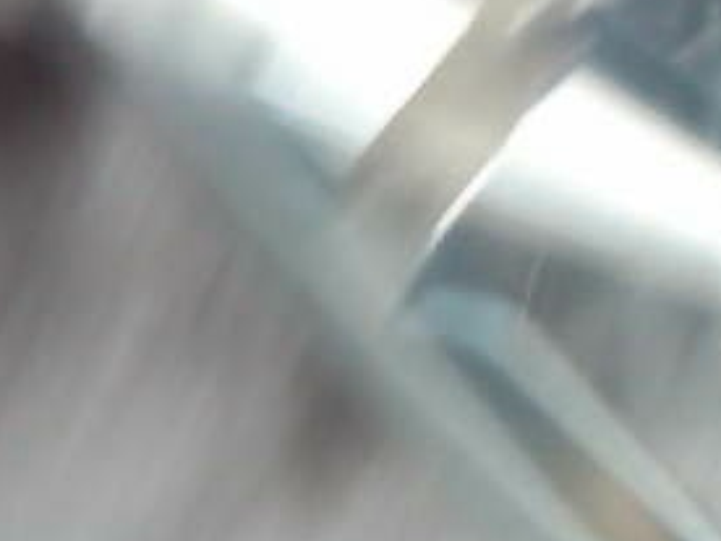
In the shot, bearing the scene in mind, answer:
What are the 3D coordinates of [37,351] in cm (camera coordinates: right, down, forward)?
(-5.1, 1.4, 20.2)

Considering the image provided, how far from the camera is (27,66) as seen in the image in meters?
0.207

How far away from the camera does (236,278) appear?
23.8 cm

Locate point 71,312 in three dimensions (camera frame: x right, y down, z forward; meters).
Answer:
(-0.047, 0.007, 0.208)

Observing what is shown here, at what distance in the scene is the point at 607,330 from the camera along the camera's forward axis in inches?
13.50

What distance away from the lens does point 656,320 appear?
0.367 m

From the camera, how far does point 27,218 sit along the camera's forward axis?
204 mm

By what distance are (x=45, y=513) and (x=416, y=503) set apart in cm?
9.7

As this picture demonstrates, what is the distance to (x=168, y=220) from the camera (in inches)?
8.90

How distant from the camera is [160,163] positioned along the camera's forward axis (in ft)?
0.743

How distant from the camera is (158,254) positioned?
0.224m

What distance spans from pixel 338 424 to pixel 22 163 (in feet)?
0.280

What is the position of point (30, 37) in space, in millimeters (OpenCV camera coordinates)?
(-52, -37, 208)

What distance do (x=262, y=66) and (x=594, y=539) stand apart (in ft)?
0.410

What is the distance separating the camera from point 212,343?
231 millimetres
